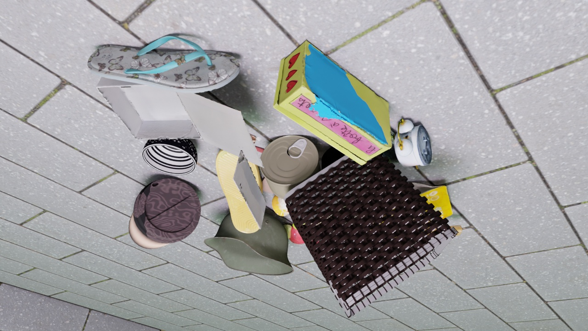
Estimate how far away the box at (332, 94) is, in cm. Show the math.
Endpoints: (280, 63), (391, 147)
Physical size ≈ 24.8 cm
Size in the image = √((391 - 280)² + (147 - 63)²) = 139 px
Focal length ≈ 420 px
Distance = focal length · physical size / size in the image = 420 · 24.8 / 139 = 74.9 cm
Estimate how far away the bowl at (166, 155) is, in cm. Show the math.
Endpoints: (142, 157), (197, 157)
Physical size ≈ 12.6 cm
Size in the image = 197 - 142 = 55 px
Distance = focal length · physical size / size in the image = 420 · 12.6 / 55 = 96.2 cm
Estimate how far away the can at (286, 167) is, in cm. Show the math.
Endpoints: (265, 180), (312, 142)
Physical size ≈ 13.4 cm
Size in the image = √((312 - 265)² + (180 - 142)²) = 60 px
Distance = focal length · physical size / size in the image = 420 · 13.4 / 60 = 93.8 cm
